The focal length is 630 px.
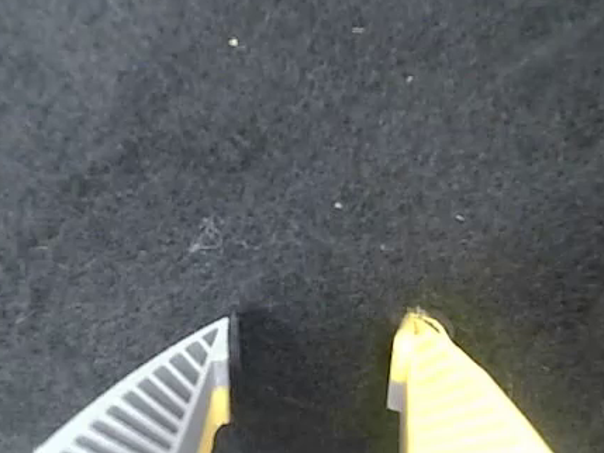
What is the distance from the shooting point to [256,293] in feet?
0.504

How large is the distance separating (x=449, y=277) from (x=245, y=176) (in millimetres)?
53

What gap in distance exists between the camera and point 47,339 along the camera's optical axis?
15.9cm

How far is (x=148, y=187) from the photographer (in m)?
0.149

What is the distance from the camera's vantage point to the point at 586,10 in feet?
0.448

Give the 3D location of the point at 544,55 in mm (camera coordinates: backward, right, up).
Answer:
(-139, 51, 36)

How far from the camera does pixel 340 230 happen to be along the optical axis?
0.149 meters

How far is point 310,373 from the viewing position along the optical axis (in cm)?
15.7

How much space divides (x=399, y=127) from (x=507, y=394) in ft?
0.232

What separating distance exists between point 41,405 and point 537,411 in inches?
4.94

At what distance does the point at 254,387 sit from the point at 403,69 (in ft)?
0.276

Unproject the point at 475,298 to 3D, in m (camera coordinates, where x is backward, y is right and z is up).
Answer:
(-0.151, 0.041, -0.017)

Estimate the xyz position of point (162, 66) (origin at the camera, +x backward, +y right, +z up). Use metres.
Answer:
(-0.143, -0.031, 0.036)

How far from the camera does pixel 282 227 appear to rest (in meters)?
0.150

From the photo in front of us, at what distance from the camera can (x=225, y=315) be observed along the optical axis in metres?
0.155

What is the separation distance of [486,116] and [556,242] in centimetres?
3.3

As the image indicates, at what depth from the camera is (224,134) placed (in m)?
0.146

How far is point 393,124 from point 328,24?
0.026 metres
